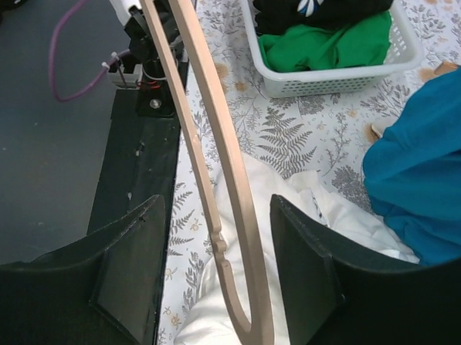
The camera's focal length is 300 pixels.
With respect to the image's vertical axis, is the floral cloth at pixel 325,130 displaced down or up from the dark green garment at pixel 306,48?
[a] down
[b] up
[a] down
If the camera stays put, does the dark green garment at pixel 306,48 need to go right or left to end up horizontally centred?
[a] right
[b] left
[b] left
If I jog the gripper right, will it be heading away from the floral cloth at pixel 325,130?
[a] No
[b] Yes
[a] No
